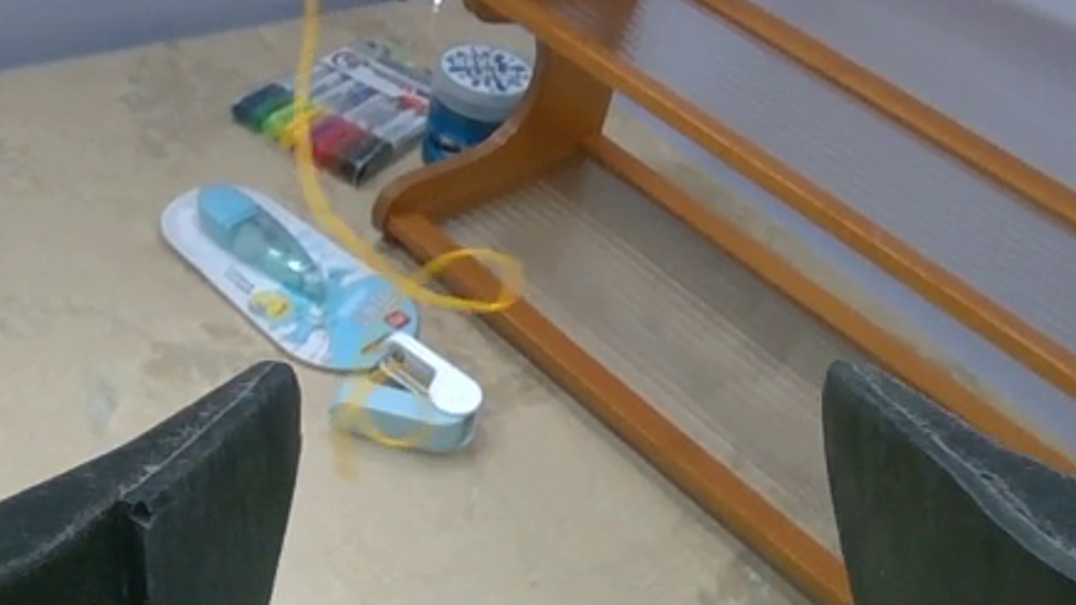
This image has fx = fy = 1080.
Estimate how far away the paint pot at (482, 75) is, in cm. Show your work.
Actual span ≈ 4.9 cm
Edge pixels: (433, 100), (511, 111)
Apparent span = sqrt((511 - 433)^2 + (111 - 100)^2) = 79 px
Distance = focal length * actual span / apparent span = 1080 * 4.9 / 79 = 67.0 cm
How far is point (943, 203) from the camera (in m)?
0.559
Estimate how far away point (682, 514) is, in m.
0.524
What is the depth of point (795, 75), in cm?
59.0
